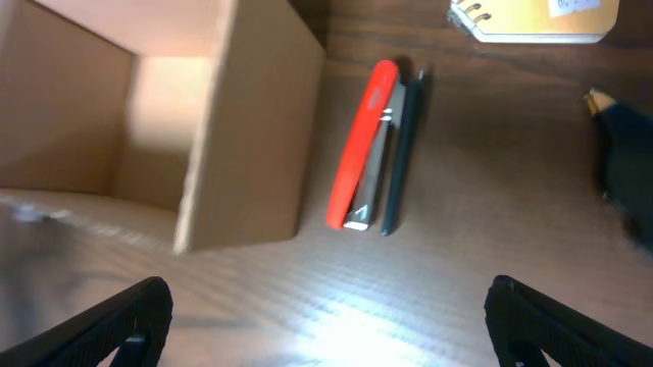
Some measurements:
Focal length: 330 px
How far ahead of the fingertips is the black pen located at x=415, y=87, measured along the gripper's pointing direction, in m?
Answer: Approximately 0.130 metres
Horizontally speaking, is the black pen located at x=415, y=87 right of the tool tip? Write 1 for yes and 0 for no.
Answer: 1
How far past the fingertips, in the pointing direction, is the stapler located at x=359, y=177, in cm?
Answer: Approximately 10.7 centimetres
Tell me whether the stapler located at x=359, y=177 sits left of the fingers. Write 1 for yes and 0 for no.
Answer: 0
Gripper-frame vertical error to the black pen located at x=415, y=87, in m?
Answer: Up by 0.041 metres
